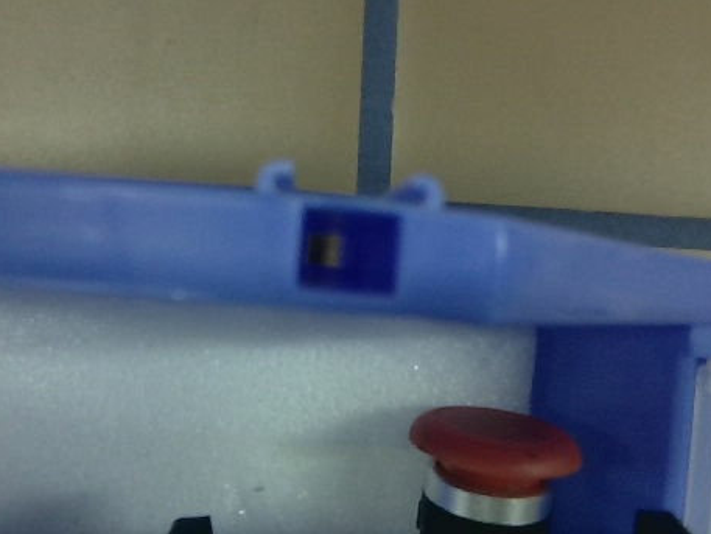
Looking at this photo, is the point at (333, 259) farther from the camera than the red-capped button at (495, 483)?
no

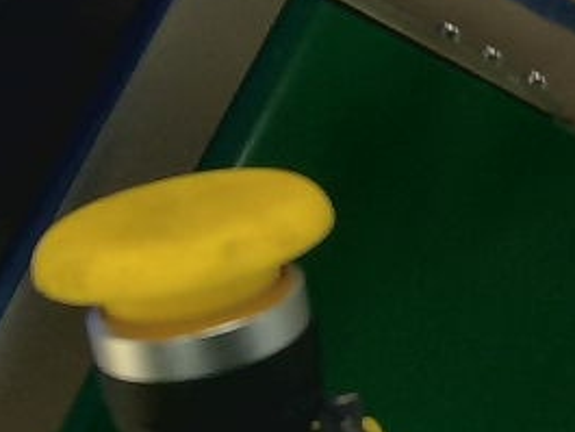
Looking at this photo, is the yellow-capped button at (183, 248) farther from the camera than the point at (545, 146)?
no

